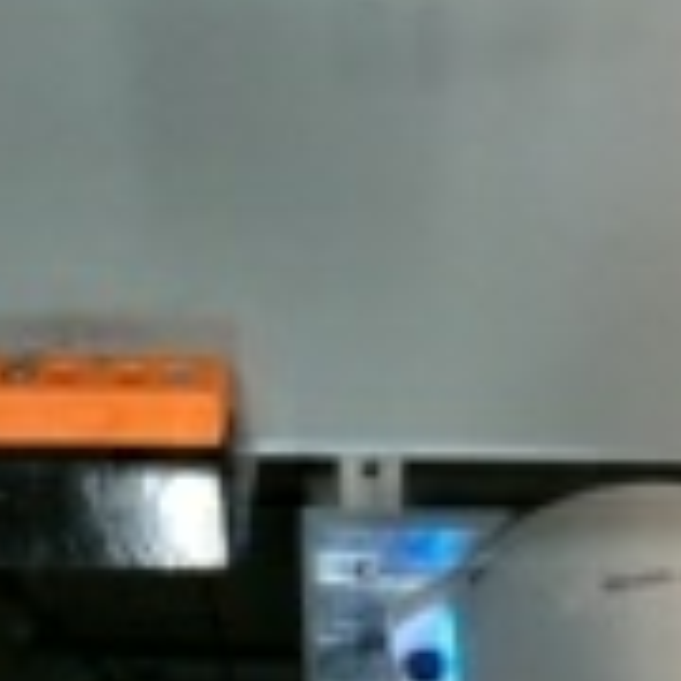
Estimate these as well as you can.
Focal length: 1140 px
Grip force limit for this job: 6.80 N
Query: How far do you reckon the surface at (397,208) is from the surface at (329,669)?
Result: 250 millimeters
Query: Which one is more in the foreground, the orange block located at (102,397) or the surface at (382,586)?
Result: The orange block located at (102,397)
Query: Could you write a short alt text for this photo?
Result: A blurry close view of a plain grey surface with a bright orange block-like object at the left and a rounded pale grey shape at the lower right.
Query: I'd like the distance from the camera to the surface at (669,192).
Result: 237 millimeters
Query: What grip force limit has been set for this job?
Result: The grip force limit is set to 6.80 N.
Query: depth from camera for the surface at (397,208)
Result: 242 millimeters
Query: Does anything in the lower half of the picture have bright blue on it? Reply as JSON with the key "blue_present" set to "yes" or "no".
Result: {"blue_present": "yes"}
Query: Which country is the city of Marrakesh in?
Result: Marrakesh is in Morocco.
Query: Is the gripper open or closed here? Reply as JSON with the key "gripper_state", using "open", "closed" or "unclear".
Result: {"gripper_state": "unclear"}
